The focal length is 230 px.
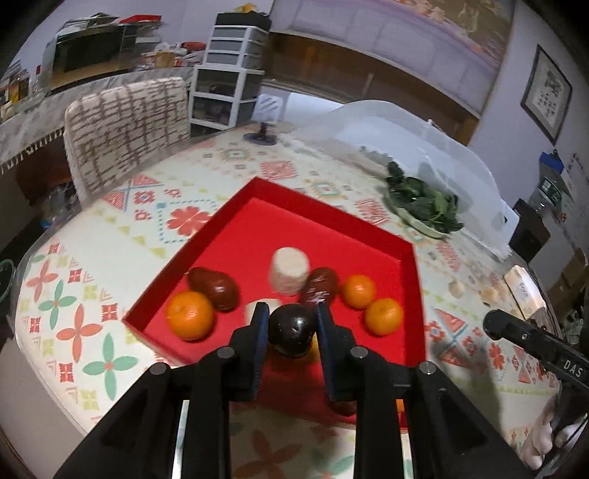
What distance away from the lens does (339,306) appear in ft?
0.711

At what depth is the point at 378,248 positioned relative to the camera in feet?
0.970

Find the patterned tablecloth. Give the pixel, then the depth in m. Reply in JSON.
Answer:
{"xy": [154, 206], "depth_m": 0.245}

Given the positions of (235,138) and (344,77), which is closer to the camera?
(235,138)

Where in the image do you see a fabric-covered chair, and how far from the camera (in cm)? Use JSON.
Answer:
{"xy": [125, 125], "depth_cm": 36.4}

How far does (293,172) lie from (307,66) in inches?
56.07

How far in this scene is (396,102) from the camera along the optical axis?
46.35 inches

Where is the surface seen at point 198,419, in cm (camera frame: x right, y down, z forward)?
(-2.6, 4.7, 4.5)

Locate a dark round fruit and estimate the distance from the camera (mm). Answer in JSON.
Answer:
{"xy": [290, 329], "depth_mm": 106}

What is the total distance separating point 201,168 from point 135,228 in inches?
6.51

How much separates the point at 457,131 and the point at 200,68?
1.788 metres

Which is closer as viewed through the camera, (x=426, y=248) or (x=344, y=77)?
(x=426, y=248)

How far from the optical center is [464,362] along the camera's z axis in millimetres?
201

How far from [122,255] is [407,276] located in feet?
1.082

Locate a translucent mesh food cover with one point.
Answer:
(404, 136)

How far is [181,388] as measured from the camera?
62 mm

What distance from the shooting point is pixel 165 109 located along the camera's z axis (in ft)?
1.520

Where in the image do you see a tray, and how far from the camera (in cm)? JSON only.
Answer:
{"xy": [406, 258], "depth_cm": 28.1}

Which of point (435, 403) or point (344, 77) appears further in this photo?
point (344, 77)

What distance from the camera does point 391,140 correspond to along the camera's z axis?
52.3cm

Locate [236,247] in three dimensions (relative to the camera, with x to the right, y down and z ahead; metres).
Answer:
(-0.060, -0.002, 0.234)

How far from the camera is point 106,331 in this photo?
0.131 m
